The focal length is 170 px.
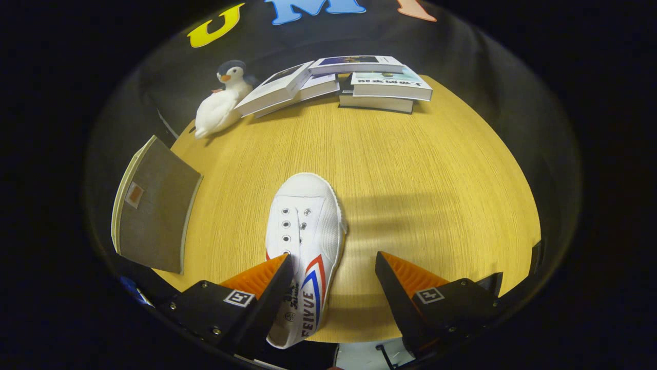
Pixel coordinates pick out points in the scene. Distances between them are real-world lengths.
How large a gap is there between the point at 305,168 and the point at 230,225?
17.1 centimetres

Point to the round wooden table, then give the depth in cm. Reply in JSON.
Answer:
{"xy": [436, 169], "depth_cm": 22.7}

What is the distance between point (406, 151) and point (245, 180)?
0.955 ft

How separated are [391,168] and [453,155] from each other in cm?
12.8

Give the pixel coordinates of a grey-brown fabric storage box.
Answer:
(153, 210)

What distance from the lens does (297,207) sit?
0.177 meters

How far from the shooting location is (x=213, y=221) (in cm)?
24.9

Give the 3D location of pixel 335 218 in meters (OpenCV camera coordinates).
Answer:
(0.003, 0.032, 0.172)

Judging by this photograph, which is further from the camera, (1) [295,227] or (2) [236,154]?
(2) [236,154]

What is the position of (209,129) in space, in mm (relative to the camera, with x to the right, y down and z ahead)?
(-352, -201, 352)

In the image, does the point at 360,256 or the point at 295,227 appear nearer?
the point at 295,227

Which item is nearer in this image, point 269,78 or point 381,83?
point 381,83

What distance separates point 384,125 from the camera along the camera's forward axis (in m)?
0.295

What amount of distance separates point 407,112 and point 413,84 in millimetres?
80

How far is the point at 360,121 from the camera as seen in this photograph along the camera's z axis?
31.1 cm

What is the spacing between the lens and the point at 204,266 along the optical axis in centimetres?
20.9

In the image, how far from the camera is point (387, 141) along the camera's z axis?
0.272 m

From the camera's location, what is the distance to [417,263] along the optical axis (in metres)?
0.168

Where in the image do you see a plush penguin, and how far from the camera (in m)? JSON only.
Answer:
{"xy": [222, 100], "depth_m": 0.328}

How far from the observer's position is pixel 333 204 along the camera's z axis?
0.587 feet
